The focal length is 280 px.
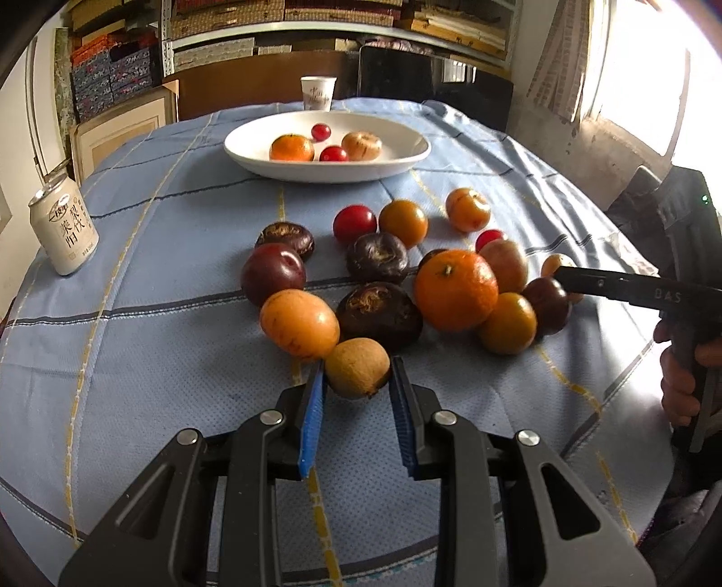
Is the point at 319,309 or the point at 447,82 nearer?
the point at 319,309

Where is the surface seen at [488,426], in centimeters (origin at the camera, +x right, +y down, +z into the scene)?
(6.7, 6.6, 12.0)

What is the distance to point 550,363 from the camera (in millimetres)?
150

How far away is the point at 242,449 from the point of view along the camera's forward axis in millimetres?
60

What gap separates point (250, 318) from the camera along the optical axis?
6.38 inches

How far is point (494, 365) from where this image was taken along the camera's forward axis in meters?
0.15

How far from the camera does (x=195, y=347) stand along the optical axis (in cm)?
14.4

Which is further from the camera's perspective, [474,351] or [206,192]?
[206,192]

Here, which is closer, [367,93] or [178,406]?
[178,406]

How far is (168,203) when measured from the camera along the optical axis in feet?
0.79

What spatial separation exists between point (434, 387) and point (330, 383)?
0.06 metres

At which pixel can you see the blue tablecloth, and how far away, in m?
(149,343), 0.140 m

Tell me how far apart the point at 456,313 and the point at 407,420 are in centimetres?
7.1

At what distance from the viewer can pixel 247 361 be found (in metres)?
0.14

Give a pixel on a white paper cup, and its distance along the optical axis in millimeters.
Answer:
(319, 93), 440 millimeters

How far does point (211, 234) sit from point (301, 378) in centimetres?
15.3

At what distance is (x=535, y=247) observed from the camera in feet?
0.81

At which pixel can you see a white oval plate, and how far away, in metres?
(279, 169), 0.228 metres

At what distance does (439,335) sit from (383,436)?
7.1 cm

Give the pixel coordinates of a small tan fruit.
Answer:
(357,367)

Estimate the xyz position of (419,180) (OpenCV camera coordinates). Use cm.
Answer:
(7.4, -13.8, 30.2)

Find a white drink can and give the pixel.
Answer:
[64, 232]
